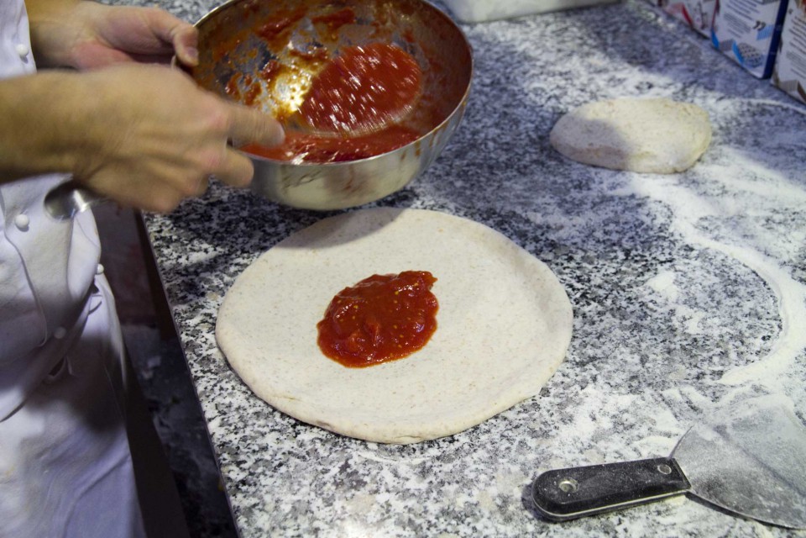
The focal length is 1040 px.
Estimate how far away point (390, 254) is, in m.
0.957
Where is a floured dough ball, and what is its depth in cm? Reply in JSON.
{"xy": [635, 134], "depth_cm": 106.9}
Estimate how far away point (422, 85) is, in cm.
100.0
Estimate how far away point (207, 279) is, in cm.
94.5
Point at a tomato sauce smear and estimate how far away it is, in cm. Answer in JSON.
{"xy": [379, 319], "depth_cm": 86.7}
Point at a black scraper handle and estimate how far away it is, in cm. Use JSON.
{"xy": [605, 487], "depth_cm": 73.7}
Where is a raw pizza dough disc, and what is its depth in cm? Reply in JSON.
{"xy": [427, 382], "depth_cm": 83.6}
